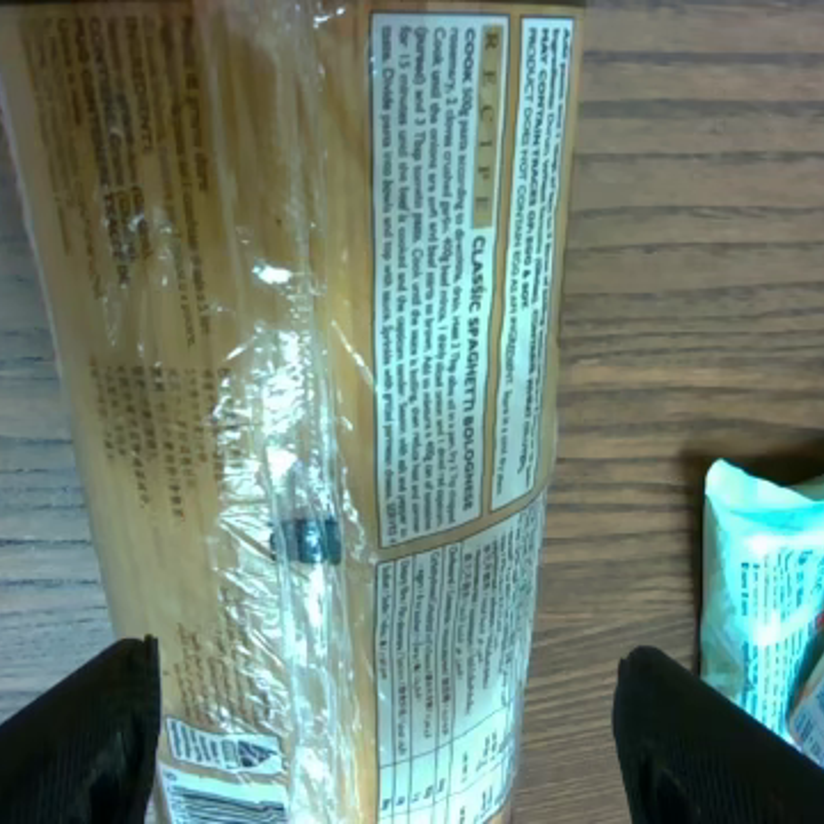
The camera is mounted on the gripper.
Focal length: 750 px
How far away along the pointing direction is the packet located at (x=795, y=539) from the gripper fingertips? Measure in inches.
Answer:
Approx. 2.6 inches.
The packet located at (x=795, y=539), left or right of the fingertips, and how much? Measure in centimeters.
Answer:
Maybe 8.8 centimeters right.
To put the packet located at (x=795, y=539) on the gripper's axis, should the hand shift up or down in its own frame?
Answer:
Move the gripper down.
